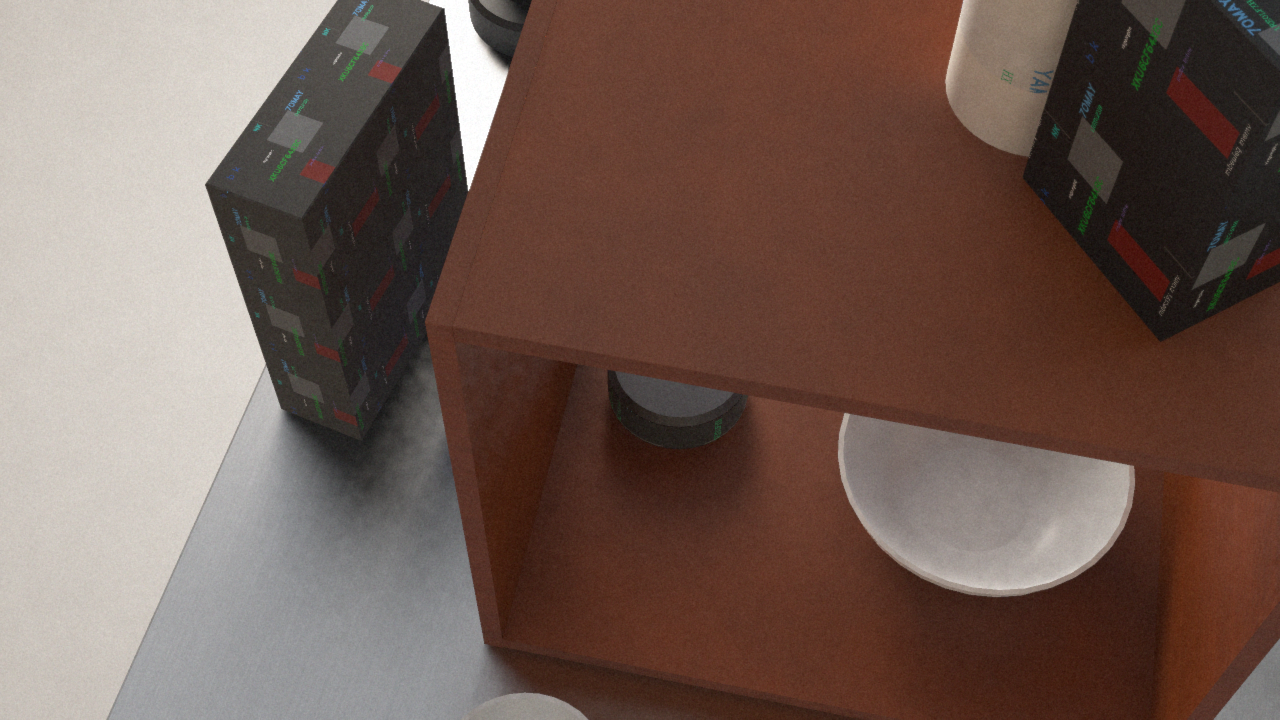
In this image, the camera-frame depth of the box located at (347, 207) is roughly 89.6 centimetres.
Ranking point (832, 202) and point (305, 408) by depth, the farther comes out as point (305, 408).
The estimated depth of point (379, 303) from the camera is 98.7 centimetres.
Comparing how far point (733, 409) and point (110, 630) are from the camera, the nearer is point (733, 409).
